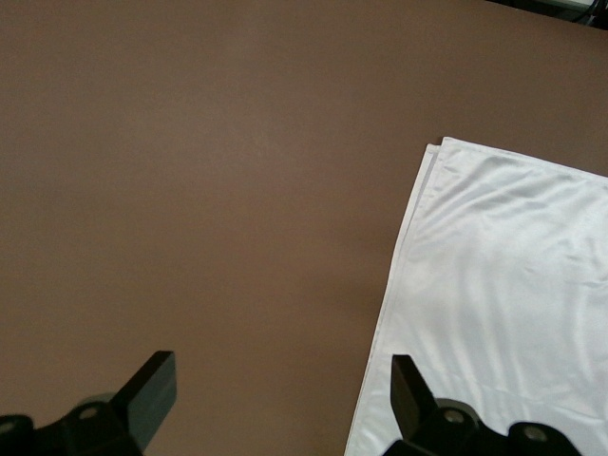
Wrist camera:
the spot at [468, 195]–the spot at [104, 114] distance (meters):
0.56
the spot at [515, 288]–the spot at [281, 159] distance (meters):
0.40
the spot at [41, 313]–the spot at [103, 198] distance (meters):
0.23
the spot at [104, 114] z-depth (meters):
0.56
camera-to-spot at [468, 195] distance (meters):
0.53
